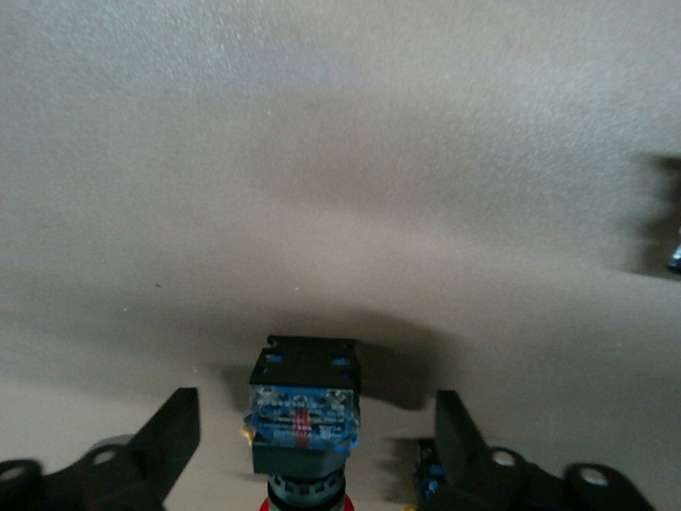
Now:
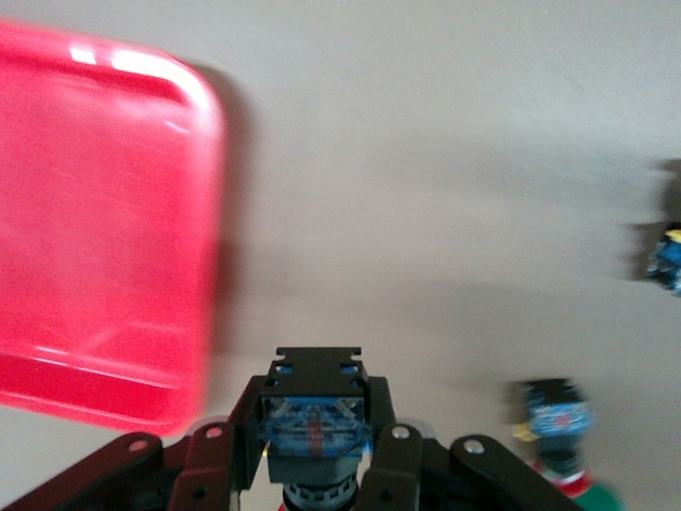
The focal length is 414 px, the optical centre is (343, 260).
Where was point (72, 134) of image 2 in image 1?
out of view
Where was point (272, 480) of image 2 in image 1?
moved
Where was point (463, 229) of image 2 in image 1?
[304, 134]
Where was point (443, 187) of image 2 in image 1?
[257, 28]
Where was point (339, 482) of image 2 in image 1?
moved
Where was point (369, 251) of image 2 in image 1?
[111, 168]
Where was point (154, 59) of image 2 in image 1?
out of view
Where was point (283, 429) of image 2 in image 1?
moved
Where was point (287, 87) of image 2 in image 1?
out of view
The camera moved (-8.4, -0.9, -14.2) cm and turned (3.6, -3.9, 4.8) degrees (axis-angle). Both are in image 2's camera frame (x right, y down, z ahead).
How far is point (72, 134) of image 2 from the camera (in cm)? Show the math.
Match in image 1: out of view, so can't triangulate
Depth by eye ≈ 26.6 cm
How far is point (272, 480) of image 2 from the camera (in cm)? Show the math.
Match in image 1: it moved, so can't triangulate
Depth by eye ≈ 13.5 cm
